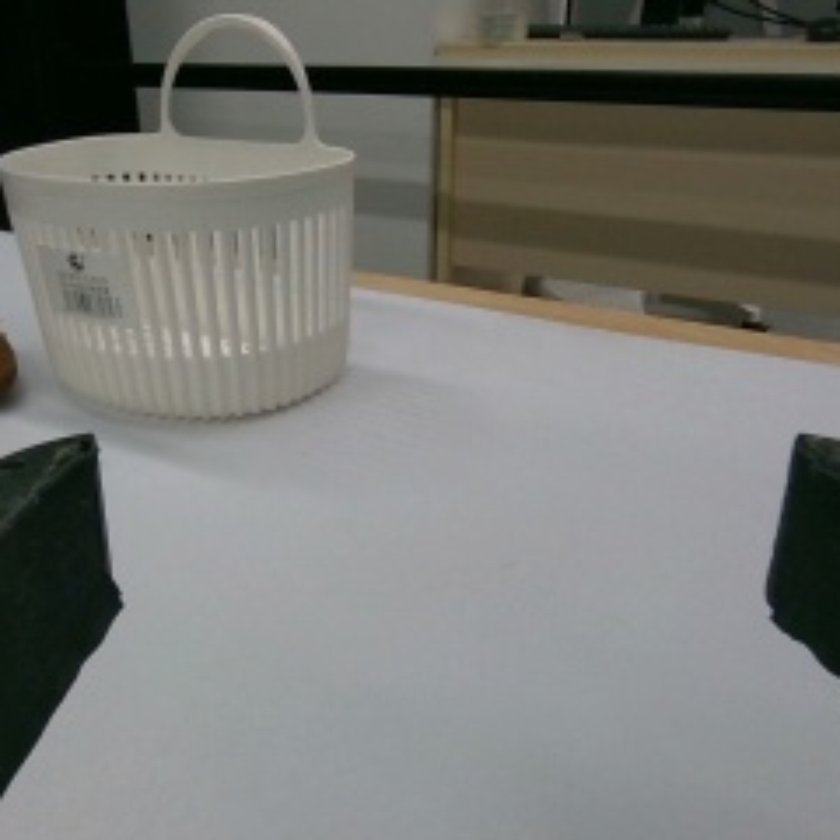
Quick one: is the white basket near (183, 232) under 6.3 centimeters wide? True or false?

False

